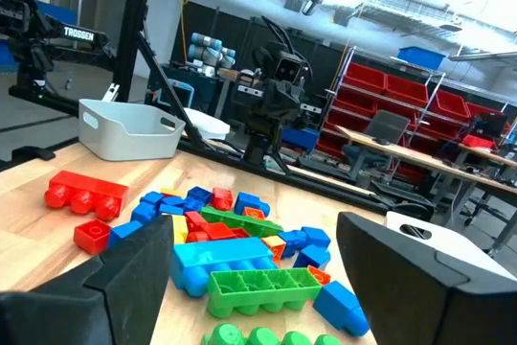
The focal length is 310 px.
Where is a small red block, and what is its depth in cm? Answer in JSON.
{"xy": [92, 233], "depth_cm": 34.1}
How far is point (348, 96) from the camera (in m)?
4.571
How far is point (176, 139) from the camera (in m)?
0.695
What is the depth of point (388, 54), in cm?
482.2
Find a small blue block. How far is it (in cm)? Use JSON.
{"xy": [313, 255], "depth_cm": 41.8}
